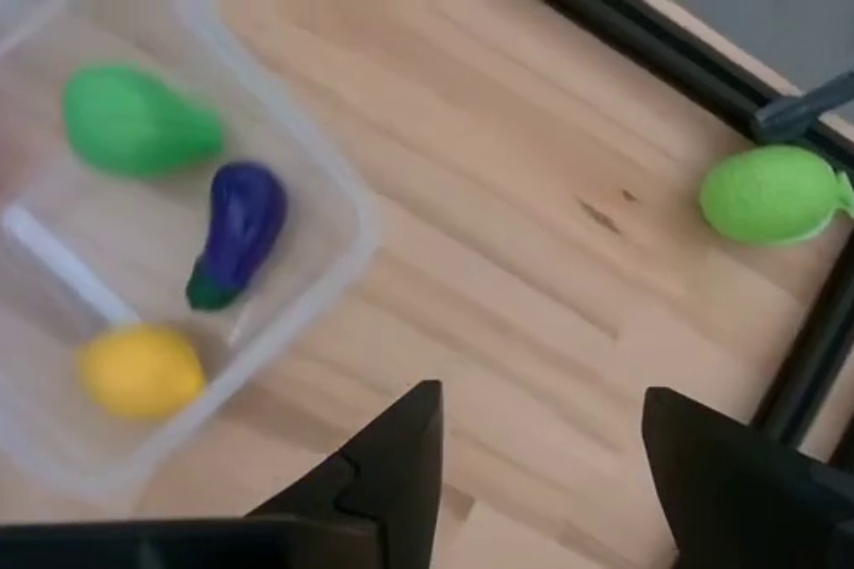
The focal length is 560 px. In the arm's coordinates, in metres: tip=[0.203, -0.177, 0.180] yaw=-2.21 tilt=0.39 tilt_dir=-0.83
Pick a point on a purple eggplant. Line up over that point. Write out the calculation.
Purple eggplant: at (237, 231)
Where the gripper would land: (482, 358)
Offset right in the image: about -0.115 m
Offset up in the image: about 0.060 m
Image right, in the arm's axes = (cos(yaw), sin(yaw)) = (cos(-2.21), sin(-2.21)) = (-0.597, -0.803)
Image up, in the arm's axes = (-sin(yaw), cos(yaw)) = (0.803, -0.597)
Move = offset right * image right + offset up * image up = -0.115 * (-0.597, -0.803) + 0.060 * (0.803, -0.597) = (0.117, 0.057) m
New position = tip + move = (0.203, -0.177) + (0.117, 0.057) = (0.320, -0.120) m
Length of the move = sqrt(0.117^2 + 0.057^2) = 0.130 m
Lined up before the move (within 0.02 m)? 0.130 >= 0.02, so no
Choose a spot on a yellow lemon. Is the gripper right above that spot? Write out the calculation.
Yellow lemon: at (143, 372)
Where the gripper would land: (482, 358)
Offset right in the image: about -0.153 m
Offset up in the image: about -0.003 m
Image right, in the arm's axes = (cos(yaw), sin(yaw)) = (cos(-2.21), sin(-2.21)) = (-0.597, -0.803)
Image up, in the arm's axes = (-sin(yaw), cos(yaw)) = (0.803, -0.597)
Move = offset right * image right + offset up * image up = -0.153 * (-0.597, -0.803) + (-0.003) * (0.803, -0.597) = (0.089, 0.125) m
New position = tip + move = (0.203, -0.177) + (0.089, 0.125) = (0.292, -0.052) m
Length of the move = sqrt(0.089^2 + 0.125^2) = 0.153 m
Lined up (within 0.02 m)? 0.153 >= 0.02, so no
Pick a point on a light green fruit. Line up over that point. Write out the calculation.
Light green fruit: at (770, 195)
Where the gripper would land: (482, 358)
Offset right in the image: about 0.142 m
Offset up in the image: about 0.083 m
Image right, in the arm's axes = (cos(yaw), sin(yaw)) = (cos(-2.21), sin(-2.21)) = (-0.597, -0.803)
Image up, in the arm's axes = (-sin(yaw), cos(yaw)) = (0.803, -0.597)
Move = offset right * image right + offset up * image up = 0.142 * (-0.597, -0.803) + 0.083 * (0.803, -0.597) = (-0.018, -0.164) m
New position = tip + move = (0.203, -0.177) + (-0.018, -0.164) = (0.185, -0.341) m
Length of the move = sqrt((-0.018)^2 + (-0.164)^2) = 0.165 m
Lined up before the move (within 0.02 m)? 0.165 >= 0.02, so no
